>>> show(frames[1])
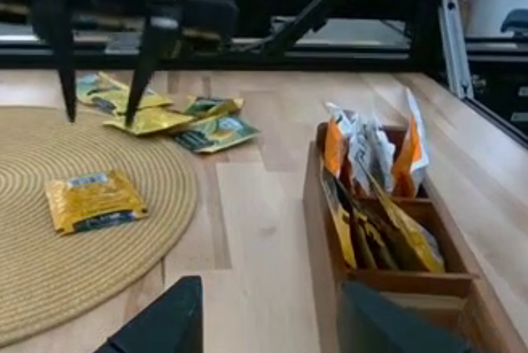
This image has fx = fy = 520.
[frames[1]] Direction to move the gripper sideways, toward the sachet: left.
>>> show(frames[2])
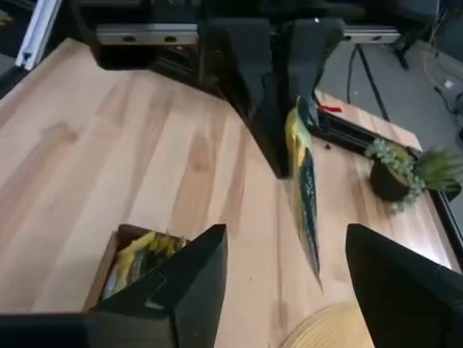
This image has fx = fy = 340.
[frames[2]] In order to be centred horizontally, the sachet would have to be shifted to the left.
